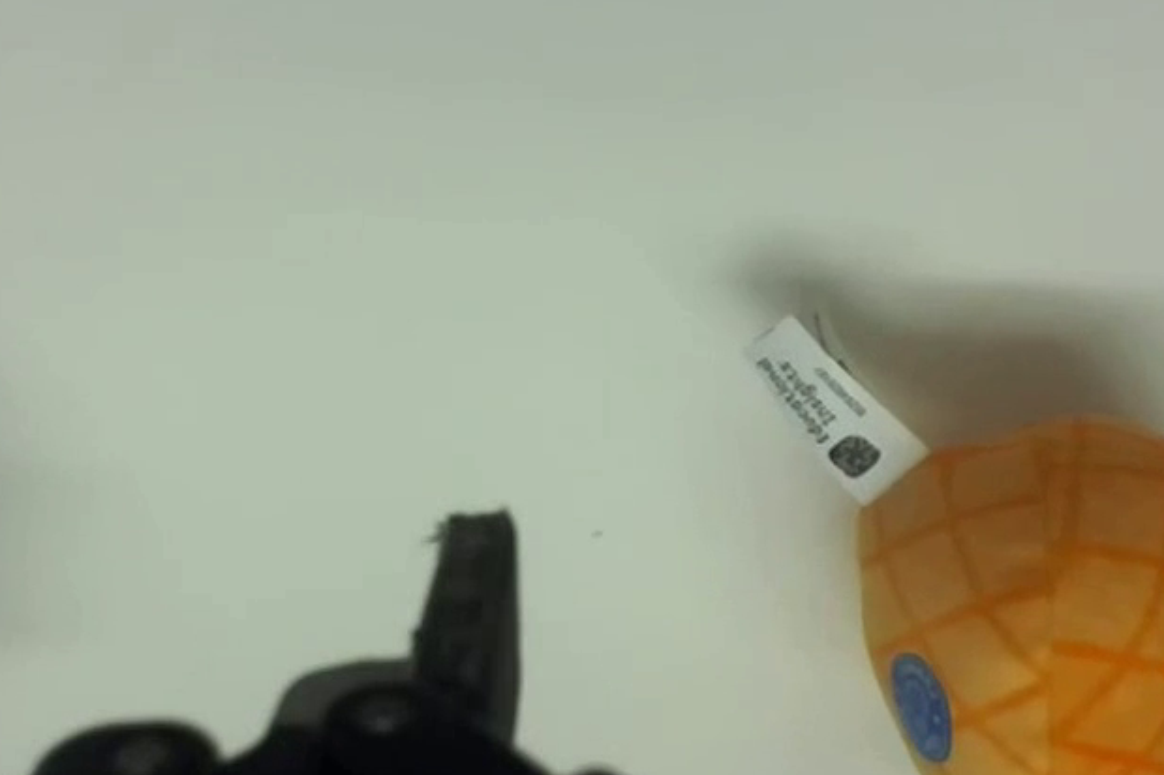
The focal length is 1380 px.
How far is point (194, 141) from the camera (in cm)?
31.5
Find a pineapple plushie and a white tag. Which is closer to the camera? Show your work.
Pineapple plushie: pixel (1057, 537), depth: about 25.9 cm
White tag: pixel (866, 447), depth: about 29.4 cm
Compare the depths: 25.9 < 29.4
Closer: pineapple plushie
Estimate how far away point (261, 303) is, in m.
0.33
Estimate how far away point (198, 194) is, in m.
0.32
